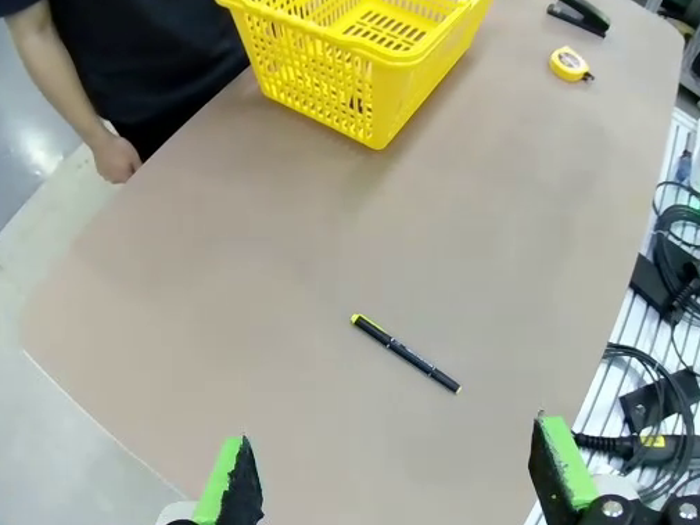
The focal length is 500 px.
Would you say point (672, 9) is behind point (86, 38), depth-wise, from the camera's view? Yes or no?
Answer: yes
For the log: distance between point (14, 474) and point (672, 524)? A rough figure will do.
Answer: about 1655 millimeters
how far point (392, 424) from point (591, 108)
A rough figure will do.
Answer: about 559 millimeters
